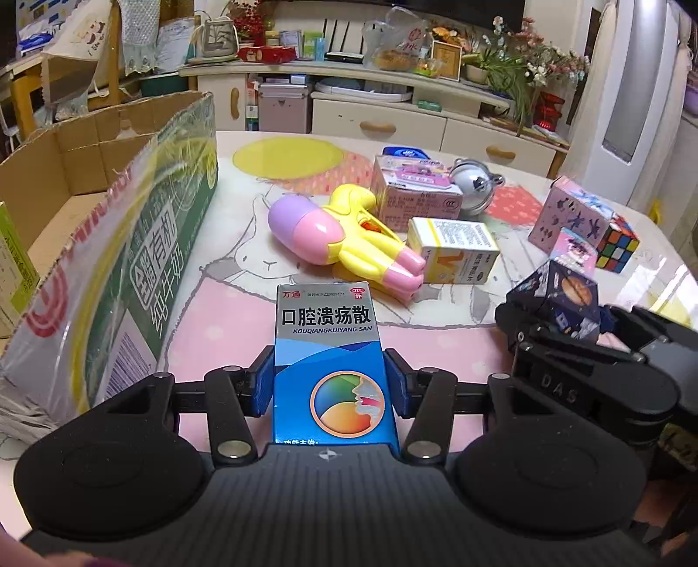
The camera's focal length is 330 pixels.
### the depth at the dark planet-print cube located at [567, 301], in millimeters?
144 mm.

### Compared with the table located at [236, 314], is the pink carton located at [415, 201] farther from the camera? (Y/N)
Y.

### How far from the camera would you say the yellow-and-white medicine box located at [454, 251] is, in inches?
8.3 in.

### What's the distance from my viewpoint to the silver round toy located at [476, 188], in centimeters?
26.1 cm.

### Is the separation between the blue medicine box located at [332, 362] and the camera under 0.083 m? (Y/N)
N.

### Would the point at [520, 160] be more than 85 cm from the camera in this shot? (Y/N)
Y.

